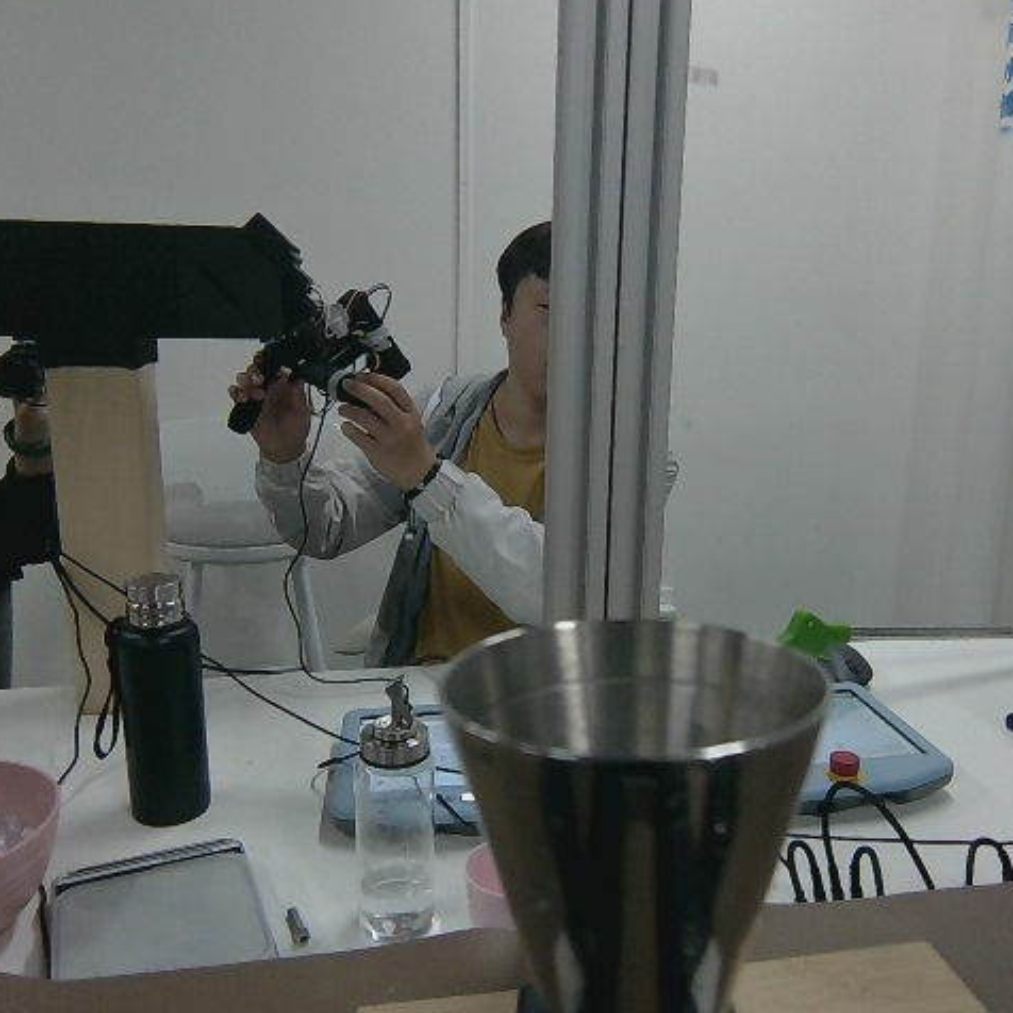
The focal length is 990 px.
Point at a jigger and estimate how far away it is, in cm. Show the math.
Pixel: (658, 784)
Opposite edges: (482, 817), (788, 817)
Size in the image = 788 - 482 = 306 px
Physical size ≈ 4.7 cm
Depth = focal length × physical size / size in the image = 990 × 4.7 / 306 = 15.2 cm
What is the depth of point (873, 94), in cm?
251.6
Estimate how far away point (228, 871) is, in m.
0.784
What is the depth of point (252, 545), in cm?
206.8
